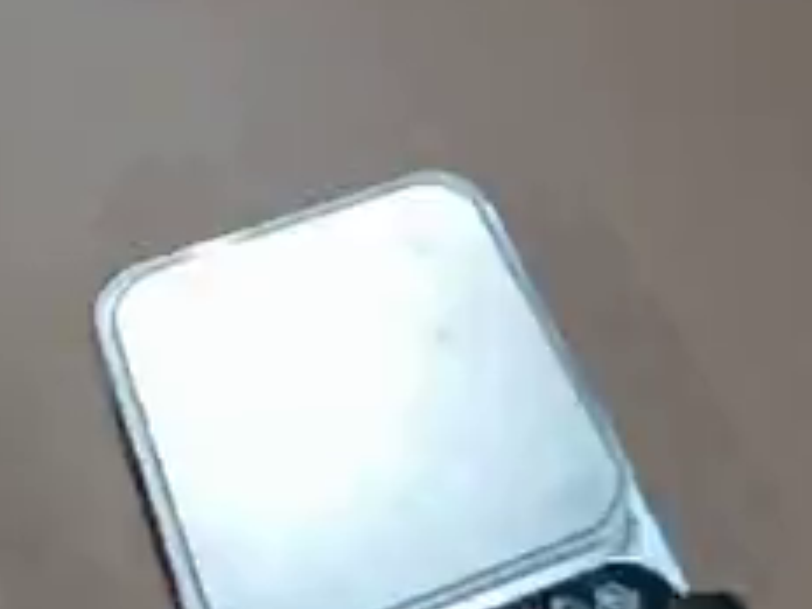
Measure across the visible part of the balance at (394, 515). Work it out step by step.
Physical size ≈ 14.4 cm
Endpoints: (176, 587), (615, 444)
Apparent size = √((615 - 176)² + (587 - 444)²) = 462 px
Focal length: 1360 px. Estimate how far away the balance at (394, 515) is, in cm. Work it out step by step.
Depth = focal length × physical size / apparent size = 1360 × 14.4 / 462 = 42.4 cm
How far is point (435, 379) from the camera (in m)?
0.445
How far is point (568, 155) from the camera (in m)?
0.542
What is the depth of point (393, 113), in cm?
55.8
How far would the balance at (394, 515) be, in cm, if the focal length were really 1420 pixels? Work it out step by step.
Depth = focal length × physical size / apparent size = 1420 × 14.4 / 462 = 44.3 cm
